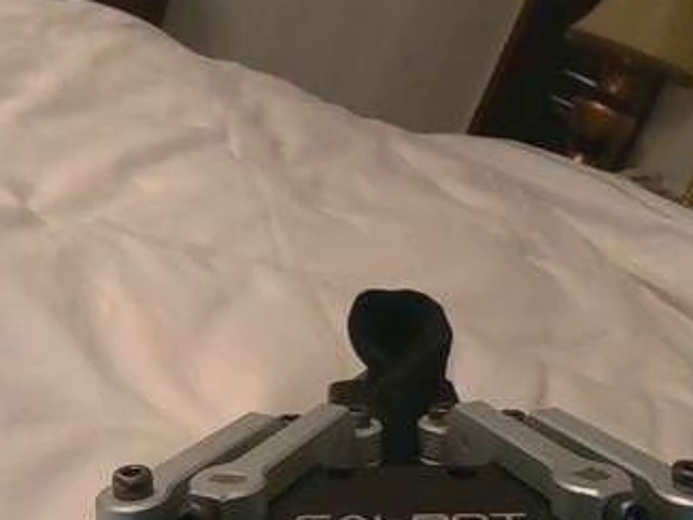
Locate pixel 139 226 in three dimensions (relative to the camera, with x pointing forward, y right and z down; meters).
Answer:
(0.522, -0.129, -0.021)

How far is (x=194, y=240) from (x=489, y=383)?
0.665 ft

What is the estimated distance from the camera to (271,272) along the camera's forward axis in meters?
0.513

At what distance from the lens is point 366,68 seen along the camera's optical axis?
3714 mm

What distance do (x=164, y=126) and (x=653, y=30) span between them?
82.95 inches

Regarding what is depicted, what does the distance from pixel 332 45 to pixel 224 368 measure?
11.127 feet

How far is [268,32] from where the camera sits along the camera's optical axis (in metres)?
3.529

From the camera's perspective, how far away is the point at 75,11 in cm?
126.9

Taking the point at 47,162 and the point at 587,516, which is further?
the point at 47,162

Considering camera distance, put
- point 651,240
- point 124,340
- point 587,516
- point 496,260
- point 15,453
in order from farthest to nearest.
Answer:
point 651,240 → point 496,260 → point 124,340 → point 15,453 → point 587,516

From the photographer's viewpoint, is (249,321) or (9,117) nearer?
(249,321)

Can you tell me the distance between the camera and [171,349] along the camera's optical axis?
0.386 metres

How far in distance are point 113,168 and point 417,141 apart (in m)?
0.985

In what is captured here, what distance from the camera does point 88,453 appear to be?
30.0cm

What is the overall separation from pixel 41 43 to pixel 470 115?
3.179 meters

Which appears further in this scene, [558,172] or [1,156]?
[558,172]

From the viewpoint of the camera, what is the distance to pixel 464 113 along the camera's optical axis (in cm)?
394.2

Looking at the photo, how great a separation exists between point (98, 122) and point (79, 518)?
48.8 cm

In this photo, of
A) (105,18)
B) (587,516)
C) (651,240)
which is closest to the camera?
(587,516)

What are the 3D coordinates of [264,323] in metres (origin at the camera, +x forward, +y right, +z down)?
(0.441, -0.042, 0.033)

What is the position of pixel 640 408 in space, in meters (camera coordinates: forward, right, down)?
(0.634, 0.219, 0.110)

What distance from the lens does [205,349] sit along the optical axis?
0.396m

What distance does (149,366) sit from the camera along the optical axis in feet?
1.209
